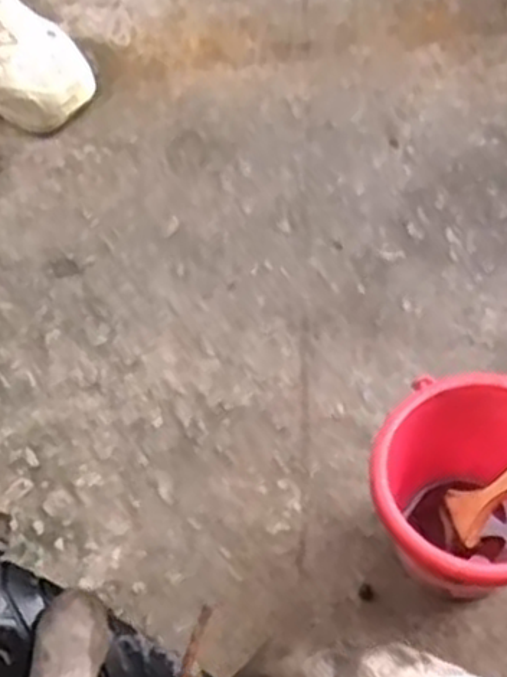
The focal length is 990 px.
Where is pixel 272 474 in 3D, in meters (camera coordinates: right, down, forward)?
(0.016, 0.114, 0.821)

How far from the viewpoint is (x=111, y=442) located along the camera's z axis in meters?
0.851

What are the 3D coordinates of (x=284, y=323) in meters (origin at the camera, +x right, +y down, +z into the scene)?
(0.028, -0.012, 0.905)

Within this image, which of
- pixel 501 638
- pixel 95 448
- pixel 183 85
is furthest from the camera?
pixel 183 85

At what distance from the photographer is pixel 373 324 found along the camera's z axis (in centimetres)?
90.0

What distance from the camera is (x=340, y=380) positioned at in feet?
2.869

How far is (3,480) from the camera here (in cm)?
84.1

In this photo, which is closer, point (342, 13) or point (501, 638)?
point (501, 638)

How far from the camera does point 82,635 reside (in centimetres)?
40.1

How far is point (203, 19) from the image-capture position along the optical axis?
1147mm

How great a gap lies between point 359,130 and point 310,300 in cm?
21.8

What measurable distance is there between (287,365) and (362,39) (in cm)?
43.2

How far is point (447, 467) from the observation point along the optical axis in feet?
2.546

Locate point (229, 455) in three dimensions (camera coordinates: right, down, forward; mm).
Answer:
(-20, 100, 835)

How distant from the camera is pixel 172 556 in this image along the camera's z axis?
2.591 ft

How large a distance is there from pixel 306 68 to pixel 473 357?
398mm

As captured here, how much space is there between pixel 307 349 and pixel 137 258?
0.194 metres

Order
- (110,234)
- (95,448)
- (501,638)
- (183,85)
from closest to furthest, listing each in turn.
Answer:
(501,638) < (95,448) < (110,234) < (183,85)

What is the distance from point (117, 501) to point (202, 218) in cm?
31.0

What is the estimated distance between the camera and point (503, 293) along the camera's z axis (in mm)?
916

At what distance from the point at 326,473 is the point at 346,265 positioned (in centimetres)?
21.9

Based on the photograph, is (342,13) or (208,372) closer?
(208,372)
